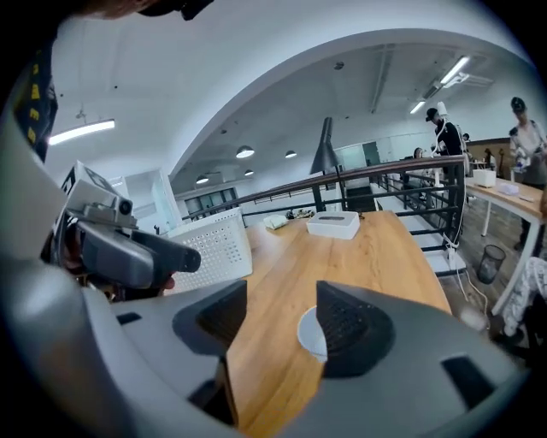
### Please compare the point at <383, 171> and the cup at pixel <309, 332> and say which is nearer to the camera.
cup at pixel <309, 332>

### I want to know how far the cup at pixel <309, 332> is from the point at <271, 287>. Report lengths in cm. Leave out the unit.
21.5

### Compute the depth of the point at <169, 174> in camera coordinates. Report lengths in cm. Leave out the unit.
253.8

### Does the point at <189, 142> or the point at <271, 287> sit farther from the camera?
point at <189, 142>

